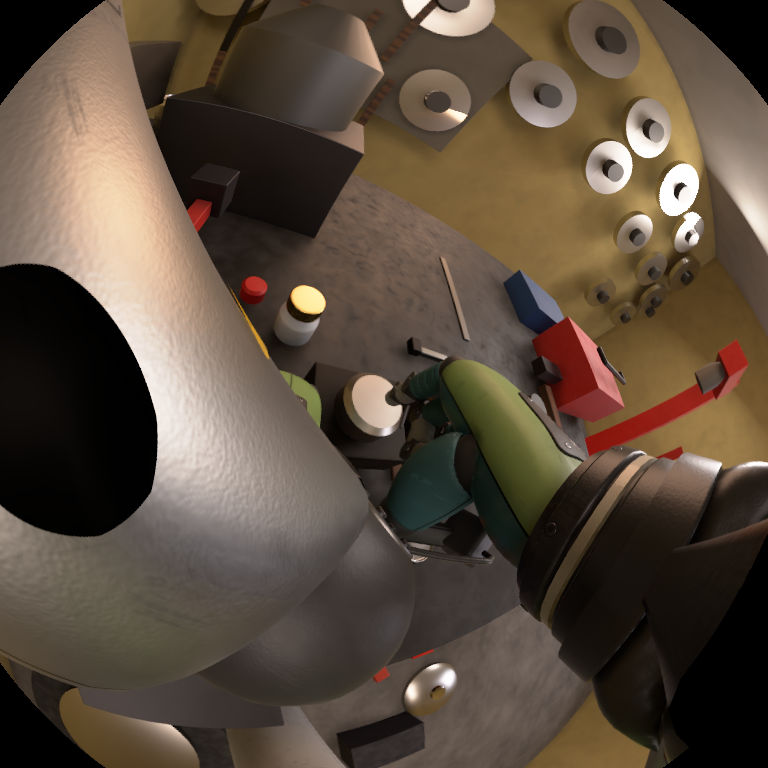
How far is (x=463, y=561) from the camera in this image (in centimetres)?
10.5

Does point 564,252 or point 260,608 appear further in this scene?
point 564,252

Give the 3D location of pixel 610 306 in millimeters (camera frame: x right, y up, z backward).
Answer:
(2826, 967, -2696)

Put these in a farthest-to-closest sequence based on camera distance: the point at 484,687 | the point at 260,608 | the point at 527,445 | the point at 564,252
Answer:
the point at 564,252 → the point at 484,687 → the point at 527,445 → the point at 260,608

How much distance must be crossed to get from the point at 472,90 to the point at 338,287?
151.3 centimetres

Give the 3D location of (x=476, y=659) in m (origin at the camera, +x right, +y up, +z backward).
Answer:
(0.545, -1.624, -1.063)

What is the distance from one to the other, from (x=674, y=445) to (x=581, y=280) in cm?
229.9

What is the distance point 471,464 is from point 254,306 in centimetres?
37.7

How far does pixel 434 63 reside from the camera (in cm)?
74.6

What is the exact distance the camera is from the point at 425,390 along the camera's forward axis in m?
0.163

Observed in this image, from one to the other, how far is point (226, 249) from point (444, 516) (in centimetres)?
47.8

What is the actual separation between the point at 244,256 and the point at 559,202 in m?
2.366

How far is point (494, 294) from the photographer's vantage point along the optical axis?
87.4 cm

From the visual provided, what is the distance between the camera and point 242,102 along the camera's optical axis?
0.795 ft

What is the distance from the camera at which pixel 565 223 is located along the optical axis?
1.800m

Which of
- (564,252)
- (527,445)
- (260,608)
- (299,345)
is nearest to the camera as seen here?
(260,608)

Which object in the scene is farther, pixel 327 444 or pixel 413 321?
pixel 413 321

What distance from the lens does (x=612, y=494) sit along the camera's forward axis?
0.047 meters

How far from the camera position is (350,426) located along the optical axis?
0.265 m

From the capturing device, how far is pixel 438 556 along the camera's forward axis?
0.341 feet

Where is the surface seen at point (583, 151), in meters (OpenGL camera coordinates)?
(1.424, 1.660, -1.195)

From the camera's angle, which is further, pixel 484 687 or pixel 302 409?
pixel 484 687

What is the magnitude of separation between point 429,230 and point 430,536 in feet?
3.016
